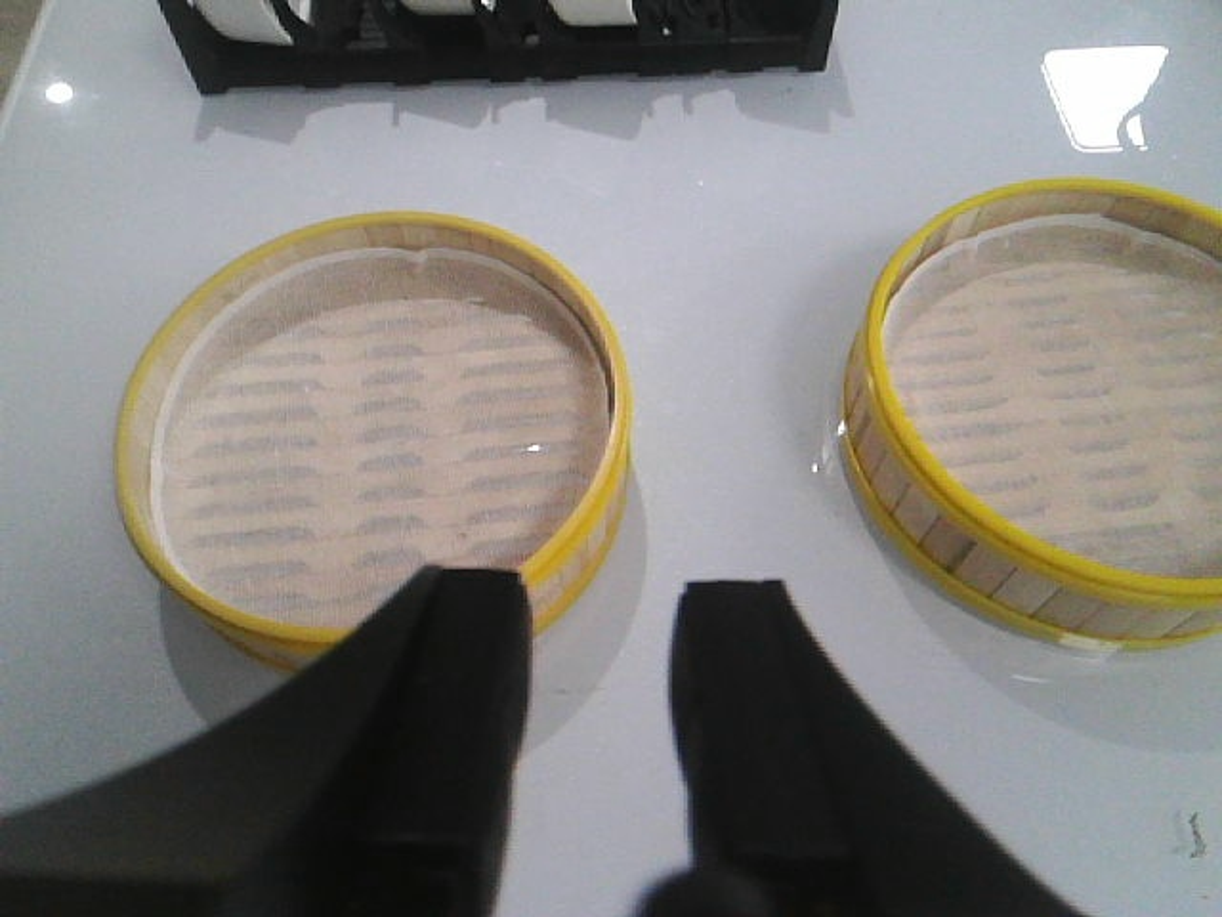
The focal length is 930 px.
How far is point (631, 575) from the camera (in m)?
0.431
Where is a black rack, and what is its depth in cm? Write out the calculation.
Pixel: (358, 39)
Edges: (180, 46), (827, 46)
Size in pixels = 827 − 180 = 647 px
Physical size ≈ 39.7 cm
Distance from the camera = focal length × physical size / size in pixels = 930 × 39.7 / 647 = 57.1 cm
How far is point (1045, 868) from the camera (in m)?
0.366
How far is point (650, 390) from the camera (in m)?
0.484
